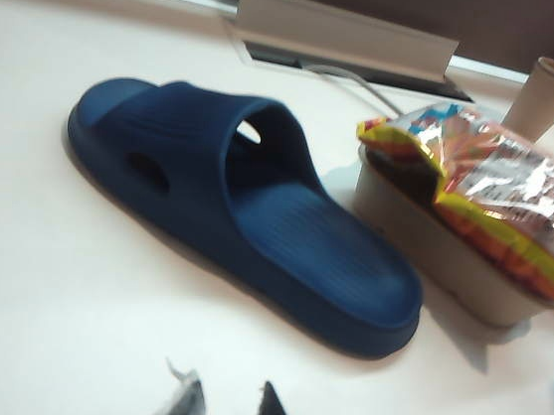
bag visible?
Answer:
Yes.
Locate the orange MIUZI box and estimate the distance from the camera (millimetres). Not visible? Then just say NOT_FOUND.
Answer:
NOT_FOUND
